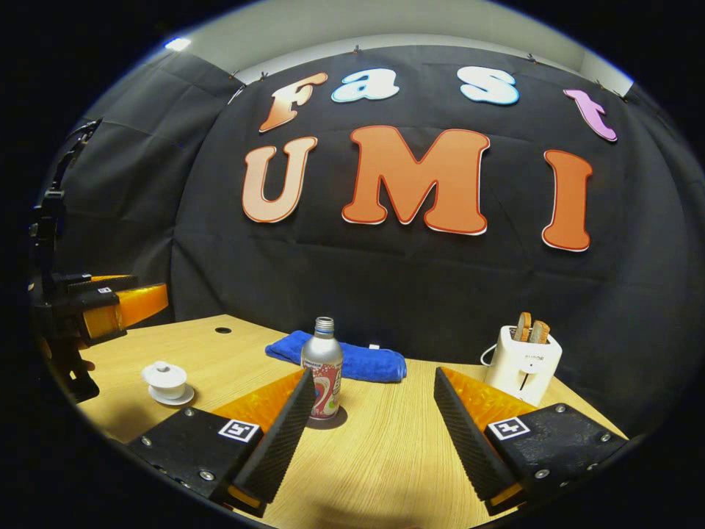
the surface at (267, 327) depth value: 77.5 cm.
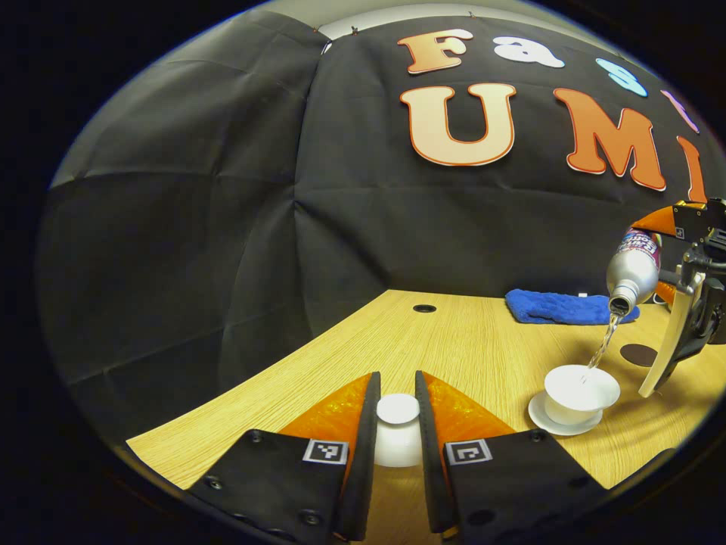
the surface at (504, 269) depth value: 56.5 cm.
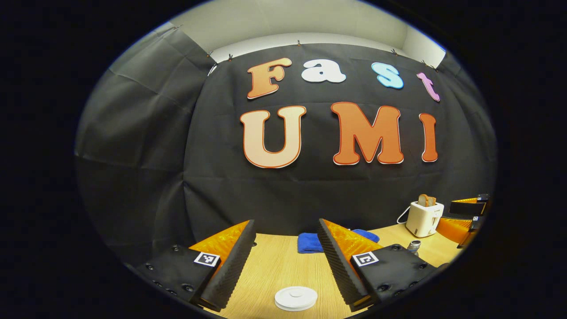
the surface at (339, 89) depth value: 56.8 cm.
